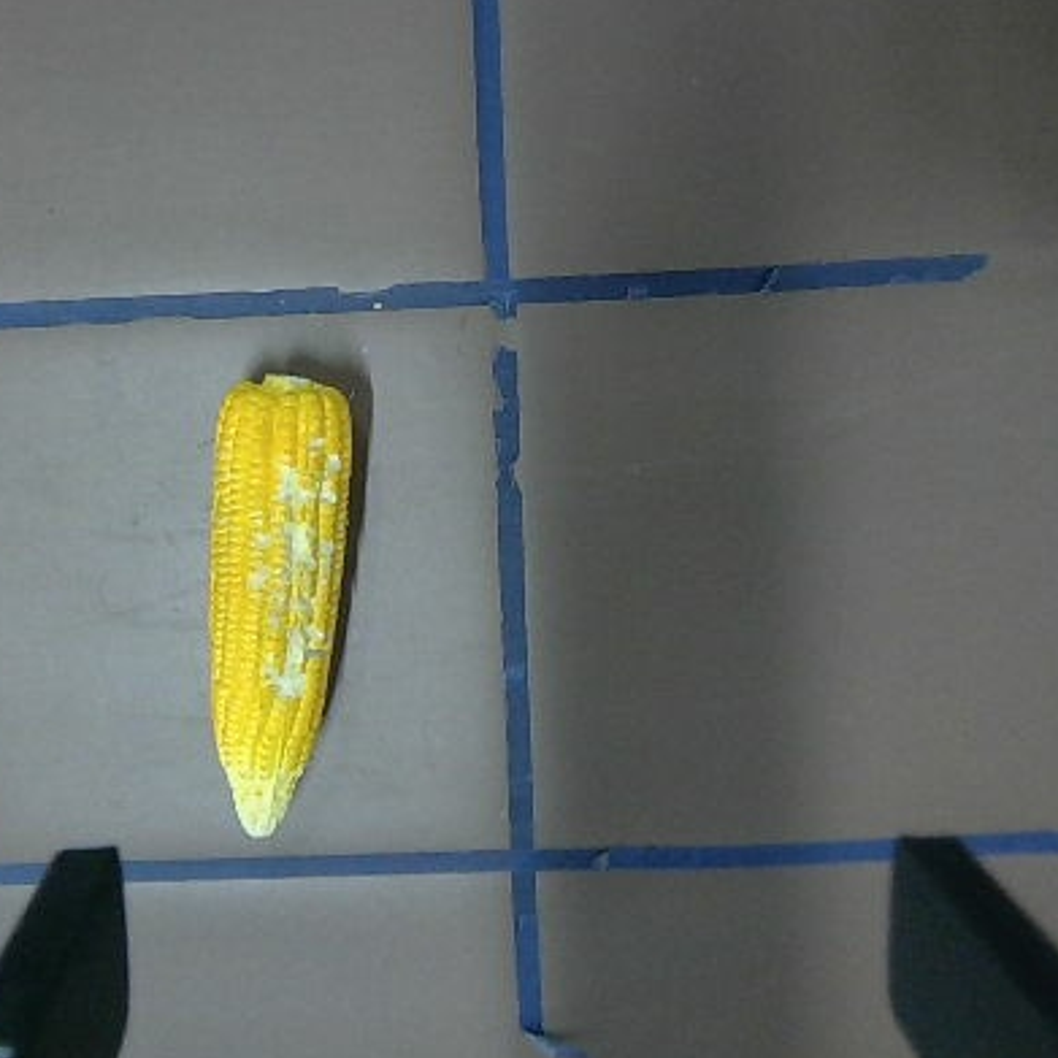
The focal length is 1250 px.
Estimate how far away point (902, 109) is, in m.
0.462
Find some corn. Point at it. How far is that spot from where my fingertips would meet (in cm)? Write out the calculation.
Where the fingertips would meet: at (496, 871), depth ≈ 16.0 cm
Corn: at (280, 477), depth ≈ 45.1 cm
Forward = object depth - fingertip depth = 45.1 - 16.0 = 29.1 cm
Right of the fingertips ≈ -5.5 cm
Down from the fingertips ≈ -3.7 cm
Total distance = √(forward² + right² + down²) = √(29.1² + (-5.5)² + (-3.7)²) = 29.8 cm
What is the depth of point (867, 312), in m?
0.476
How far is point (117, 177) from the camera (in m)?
0.478
